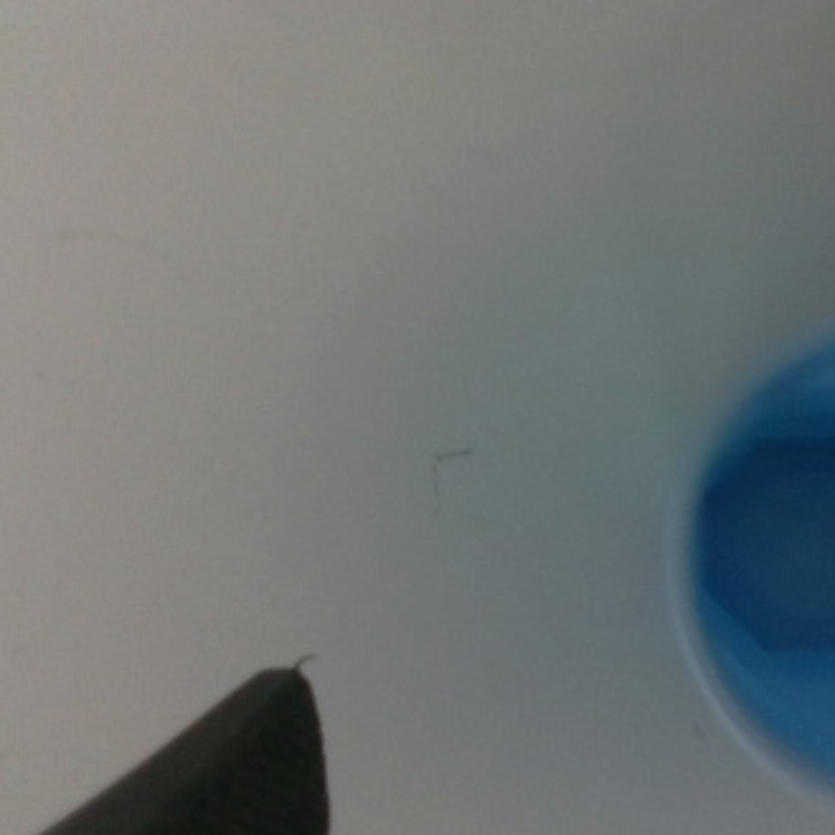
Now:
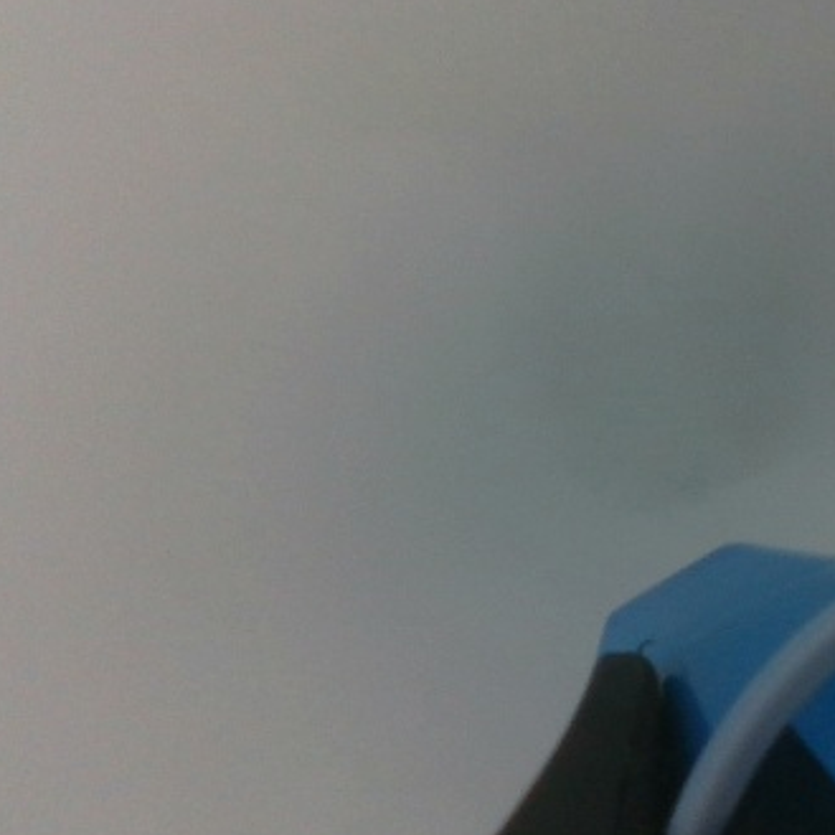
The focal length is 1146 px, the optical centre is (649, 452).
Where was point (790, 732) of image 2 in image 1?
on the gripper
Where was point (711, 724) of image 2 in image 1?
on the gripper
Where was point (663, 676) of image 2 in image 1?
on the gripper
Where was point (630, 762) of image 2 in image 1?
on the gripper
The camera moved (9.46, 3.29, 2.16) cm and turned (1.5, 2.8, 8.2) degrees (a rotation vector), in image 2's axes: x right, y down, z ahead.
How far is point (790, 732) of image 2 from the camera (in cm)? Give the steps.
In image 1: it moves with the camera, so can't triangulate
Depth ≈ 9.7 cm
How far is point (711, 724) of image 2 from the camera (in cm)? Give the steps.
In image 1: it moves with the camera, so can't triangulate
Depth ≈ 9.8 cm
